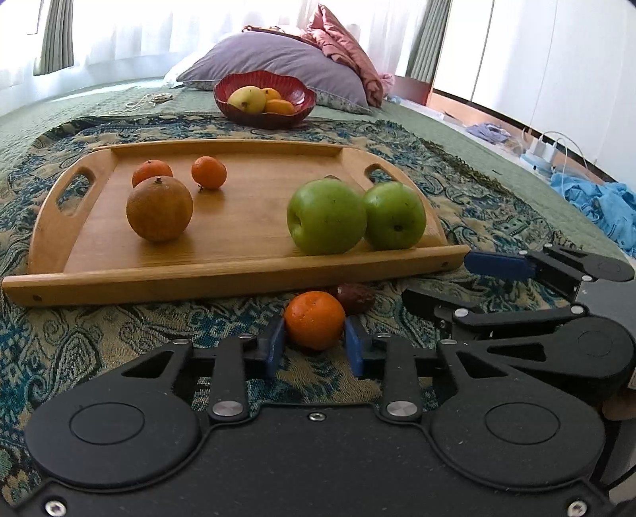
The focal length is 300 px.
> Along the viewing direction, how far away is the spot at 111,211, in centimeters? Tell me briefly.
The estimated depth of the spot at 111,211 from the camera is 22.3 cm.
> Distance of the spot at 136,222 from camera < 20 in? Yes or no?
Yes
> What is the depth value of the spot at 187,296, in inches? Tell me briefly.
The camera is separated from the spot at 187,296 by 6.7 in.
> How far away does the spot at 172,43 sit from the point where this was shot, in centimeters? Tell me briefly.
Looking through the camera, the spot at 172,43 is about 116.3 cm away.
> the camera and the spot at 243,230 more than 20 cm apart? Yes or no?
Yes
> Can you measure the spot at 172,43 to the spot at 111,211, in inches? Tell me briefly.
The spot at 172,43 and the spot at 111,211 are 61.0 in apart.
